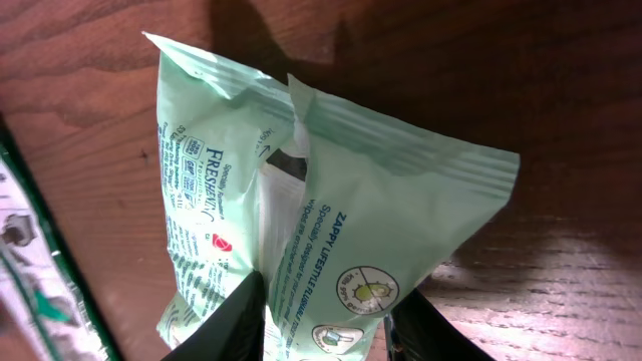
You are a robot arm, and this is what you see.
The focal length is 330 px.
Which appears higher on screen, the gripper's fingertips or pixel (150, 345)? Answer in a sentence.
In the photo, the gripper's fingertips appear higher than pixel (150, 345).
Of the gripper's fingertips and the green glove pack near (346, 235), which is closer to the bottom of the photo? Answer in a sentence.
The gripper's fingertips are nearer the bottom of the photo than the green glove pack near (346, 235).
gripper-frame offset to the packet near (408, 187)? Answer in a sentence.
The TCP reaches the packet near (408, 187) after a tool-frame translation of 0.019 m right, 0.042 m up and 0.012 m back.
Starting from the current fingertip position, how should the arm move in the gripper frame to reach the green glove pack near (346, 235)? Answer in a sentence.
In the tool frame, the green glove pack near (346, 235) is offset from the fingertips by 0.006 m right, 0.033 m up and 0.016 m back.
